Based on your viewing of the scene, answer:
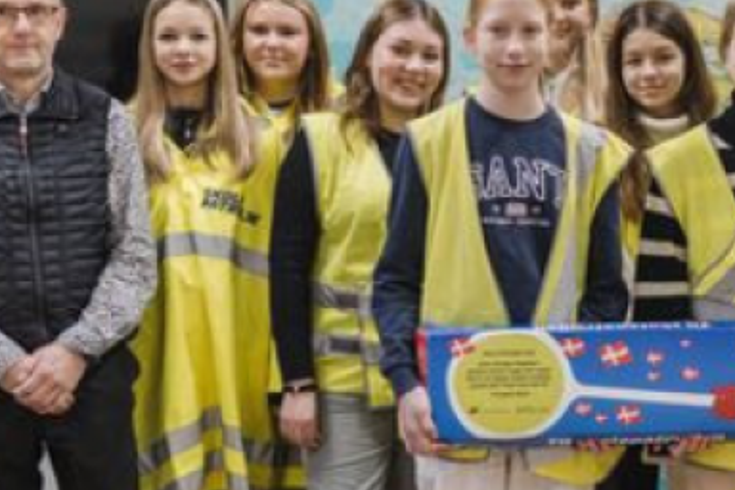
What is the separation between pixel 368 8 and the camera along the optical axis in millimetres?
3575

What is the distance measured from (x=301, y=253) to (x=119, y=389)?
408 mm

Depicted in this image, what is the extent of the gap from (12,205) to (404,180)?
2.24 feet

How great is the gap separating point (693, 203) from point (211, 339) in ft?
3.33

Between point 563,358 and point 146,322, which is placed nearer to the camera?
point 563,358

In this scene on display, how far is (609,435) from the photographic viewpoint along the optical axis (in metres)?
2.11

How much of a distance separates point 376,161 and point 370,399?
448mm

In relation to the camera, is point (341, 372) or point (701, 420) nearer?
point (701, 420)

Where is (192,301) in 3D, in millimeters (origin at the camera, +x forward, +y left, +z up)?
(2719, 345, -113)

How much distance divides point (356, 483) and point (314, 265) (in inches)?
16.6

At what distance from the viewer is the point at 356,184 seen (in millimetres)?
2533

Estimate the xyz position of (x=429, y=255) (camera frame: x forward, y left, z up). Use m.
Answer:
(2.24, -0.10, -0.02)

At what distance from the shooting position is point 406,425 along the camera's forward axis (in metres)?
2.21

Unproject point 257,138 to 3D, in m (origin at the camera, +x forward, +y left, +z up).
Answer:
(2.73, 0.22, 0.21)

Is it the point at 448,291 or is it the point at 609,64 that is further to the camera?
the point at 609,64

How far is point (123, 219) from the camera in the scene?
8.10ft

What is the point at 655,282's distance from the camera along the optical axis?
230cm

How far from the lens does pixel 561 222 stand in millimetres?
2226

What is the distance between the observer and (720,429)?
6.93ft

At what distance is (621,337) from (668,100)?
2.26ft

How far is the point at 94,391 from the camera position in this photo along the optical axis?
241 cm
